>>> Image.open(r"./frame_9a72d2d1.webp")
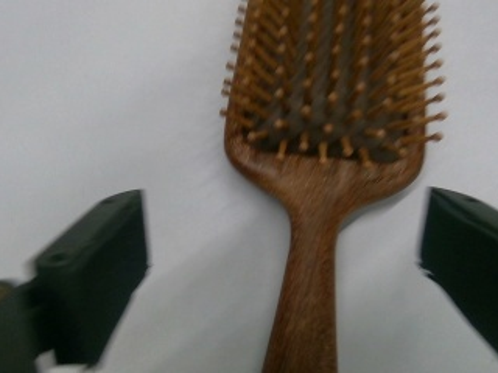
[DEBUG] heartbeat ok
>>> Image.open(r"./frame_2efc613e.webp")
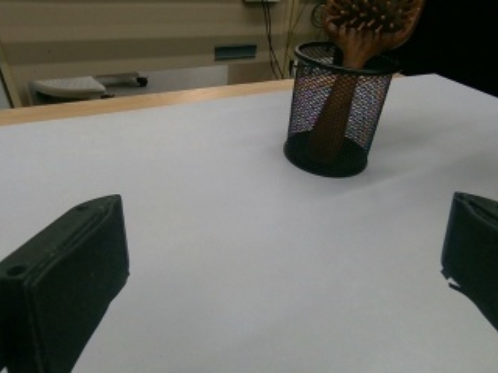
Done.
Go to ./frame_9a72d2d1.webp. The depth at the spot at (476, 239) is 7.2 centimetres.
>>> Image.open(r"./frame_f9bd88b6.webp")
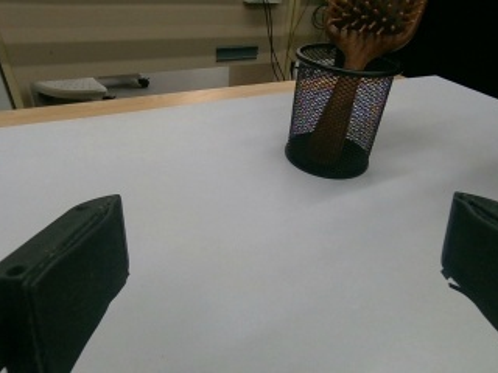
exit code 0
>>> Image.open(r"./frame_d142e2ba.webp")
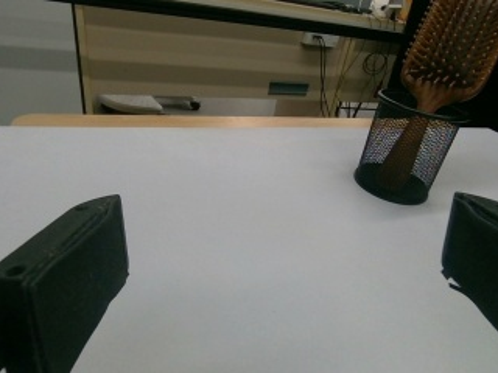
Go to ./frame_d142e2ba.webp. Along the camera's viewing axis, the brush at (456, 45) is 33.8 centimetres out.
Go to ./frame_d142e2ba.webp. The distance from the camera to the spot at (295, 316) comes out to 21.2 centimetres.
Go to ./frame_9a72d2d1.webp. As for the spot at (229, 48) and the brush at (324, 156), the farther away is the spot at (229, 48).
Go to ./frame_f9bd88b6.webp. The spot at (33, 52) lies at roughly 117.0 centimetres from the camera.
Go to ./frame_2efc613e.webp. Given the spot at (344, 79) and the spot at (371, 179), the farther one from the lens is the spot at (371, 179).
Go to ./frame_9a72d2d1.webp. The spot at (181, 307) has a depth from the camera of 13.5 centimetres.
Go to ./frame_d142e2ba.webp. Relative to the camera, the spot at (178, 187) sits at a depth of 31.8 centimetres.
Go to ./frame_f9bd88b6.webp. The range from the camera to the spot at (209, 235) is 23.7 centimetres.
